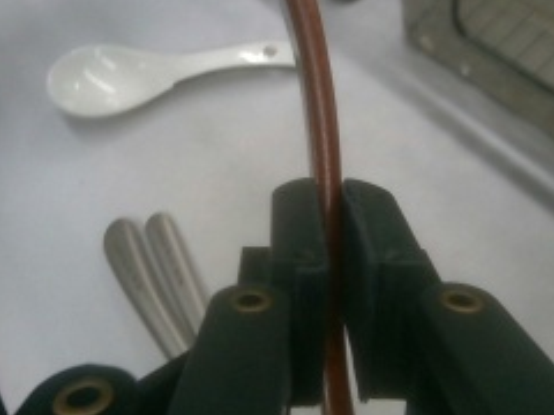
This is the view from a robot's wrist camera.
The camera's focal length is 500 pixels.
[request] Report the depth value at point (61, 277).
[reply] 9 in
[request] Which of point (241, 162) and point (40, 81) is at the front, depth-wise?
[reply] Point (241, 162)
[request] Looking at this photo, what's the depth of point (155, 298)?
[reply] 9 in
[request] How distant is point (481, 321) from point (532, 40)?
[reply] 7 in
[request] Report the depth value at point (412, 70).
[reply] 9 in
